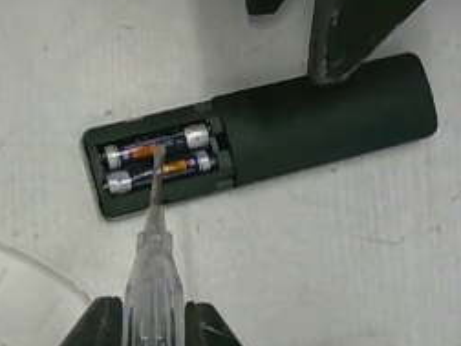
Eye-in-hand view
[INFO] true width of the black remote: 4 centimetres
[INFO] max dimension of the black remote: 15 centimetres
[INFO] depth at the white battery cover: 28 centimetres
